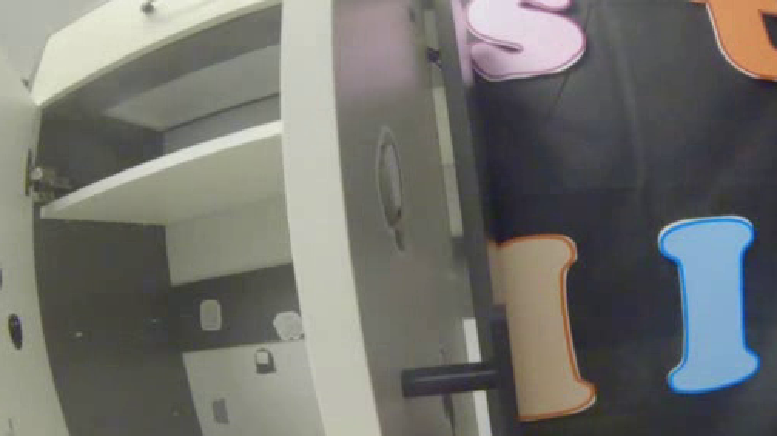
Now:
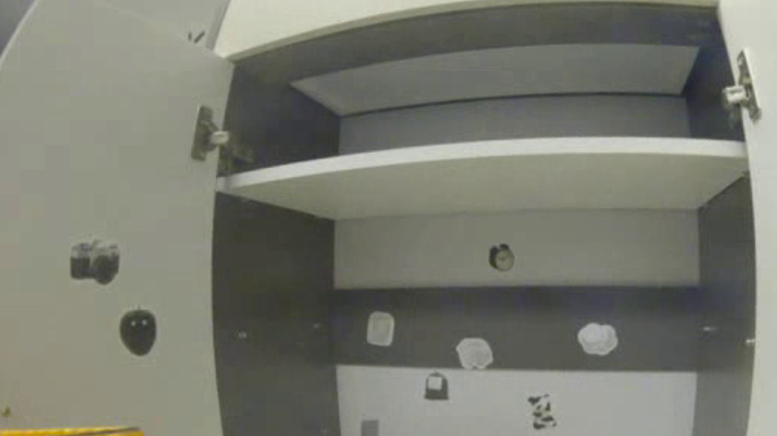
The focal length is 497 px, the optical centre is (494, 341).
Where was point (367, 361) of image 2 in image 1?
[205, 346]
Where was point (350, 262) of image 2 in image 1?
[181, 260]
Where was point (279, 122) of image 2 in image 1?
[97, 148]
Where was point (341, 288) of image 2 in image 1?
[176, 284]
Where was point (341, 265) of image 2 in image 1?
[174, 264]
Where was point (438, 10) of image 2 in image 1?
[181, 35]
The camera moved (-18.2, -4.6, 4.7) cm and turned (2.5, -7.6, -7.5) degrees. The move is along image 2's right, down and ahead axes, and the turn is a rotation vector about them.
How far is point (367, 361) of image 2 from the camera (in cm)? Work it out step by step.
Same point in image 1: (205, 346)
Lens distortion: too large to triangulate
Estimated depth ~ 73.2 cm
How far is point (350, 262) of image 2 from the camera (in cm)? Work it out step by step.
Same point in image 1: (181, 260)
Lens distortion: too large to triangulate
Estimated depth ~ 71.9 cm
